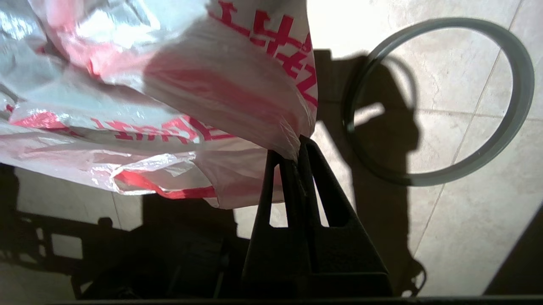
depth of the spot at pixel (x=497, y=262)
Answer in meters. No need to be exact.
0.54 m
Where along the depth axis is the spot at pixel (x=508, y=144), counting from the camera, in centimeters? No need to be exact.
41 cm
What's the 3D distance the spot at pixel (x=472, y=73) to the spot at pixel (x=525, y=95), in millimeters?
88 mm
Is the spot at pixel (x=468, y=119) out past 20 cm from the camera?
yes
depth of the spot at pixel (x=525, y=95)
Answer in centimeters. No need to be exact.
39 cm
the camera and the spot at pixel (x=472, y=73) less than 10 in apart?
no
